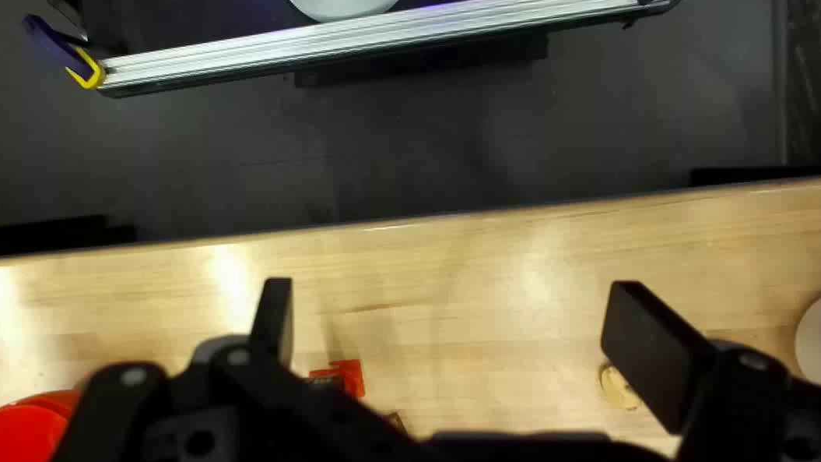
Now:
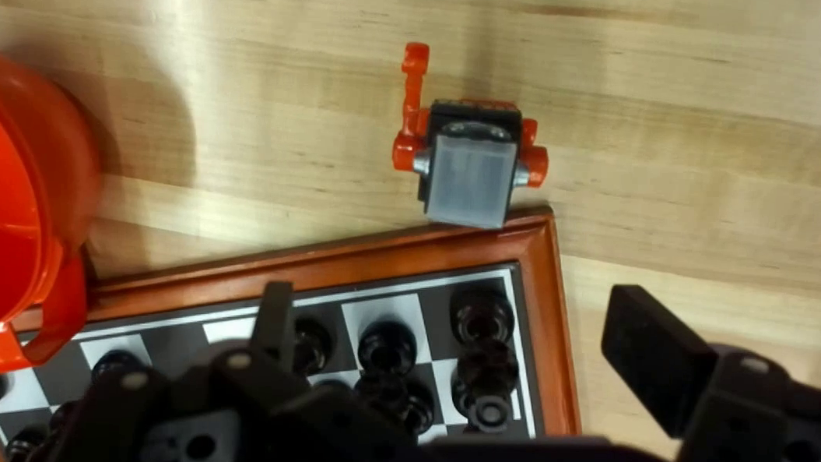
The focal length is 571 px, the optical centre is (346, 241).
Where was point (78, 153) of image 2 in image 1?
hidden
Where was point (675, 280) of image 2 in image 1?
hidden
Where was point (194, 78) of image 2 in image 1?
hidden
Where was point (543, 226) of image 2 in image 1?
hidden
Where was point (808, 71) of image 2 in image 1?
[499, 314]
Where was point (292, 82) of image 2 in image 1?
hidden
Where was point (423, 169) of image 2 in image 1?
hidden
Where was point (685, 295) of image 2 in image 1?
hidden
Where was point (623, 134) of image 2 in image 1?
[420, 364]
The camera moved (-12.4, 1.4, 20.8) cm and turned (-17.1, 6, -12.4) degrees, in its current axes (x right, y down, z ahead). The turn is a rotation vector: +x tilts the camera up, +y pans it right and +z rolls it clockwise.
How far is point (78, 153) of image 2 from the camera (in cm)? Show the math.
Match in image 1: hidden, so can't triangulate
Estimated depth ≈ 27.3 cm
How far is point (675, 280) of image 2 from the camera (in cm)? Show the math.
Match in image 1: hidden, so can't triangulate
Estimated depth ≈ 28.1 cm
